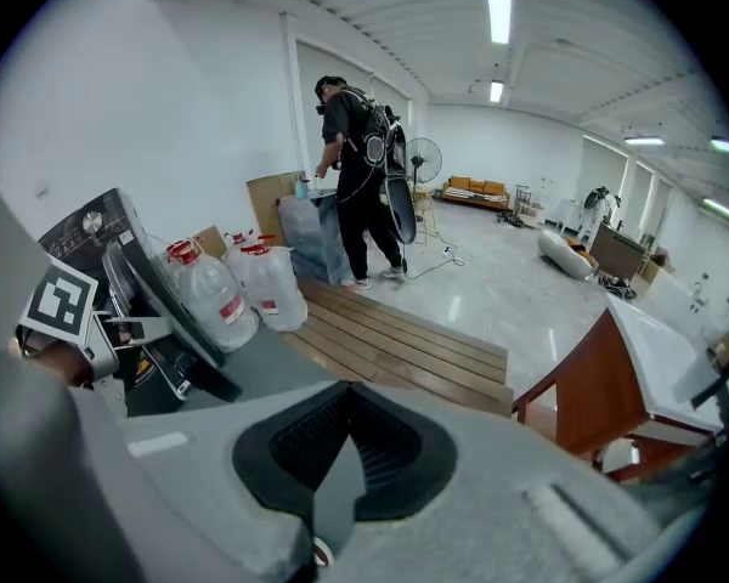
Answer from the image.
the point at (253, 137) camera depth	100 centimetres
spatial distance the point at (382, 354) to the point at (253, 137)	175 centimetres
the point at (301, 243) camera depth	146 centimetres
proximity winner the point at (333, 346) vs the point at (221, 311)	the point at (221, 311)
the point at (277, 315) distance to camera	89 centimetres
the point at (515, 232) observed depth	291 centimetres
